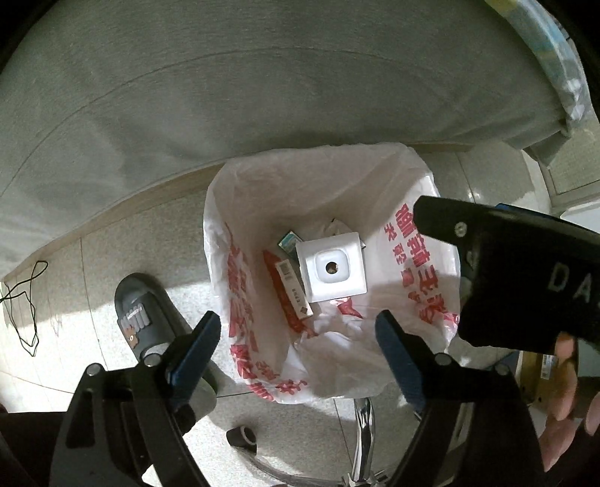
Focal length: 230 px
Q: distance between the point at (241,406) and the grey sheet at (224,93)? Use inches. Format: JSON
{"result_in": 19.1}
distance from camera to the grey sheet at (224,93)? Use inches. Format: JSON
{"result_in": 4.3}
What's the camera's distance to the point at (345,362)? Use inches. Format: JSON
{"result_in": 7.8}
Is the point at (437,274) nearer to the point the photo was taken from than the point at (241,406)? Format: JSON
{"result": true}
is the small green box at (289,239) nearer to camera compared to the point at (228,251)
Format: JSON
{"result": false}
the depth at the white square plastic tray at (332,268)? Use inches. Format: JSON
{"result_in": 14.2}
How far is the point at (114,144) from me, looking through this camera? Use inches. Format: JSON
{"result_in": 4.3}
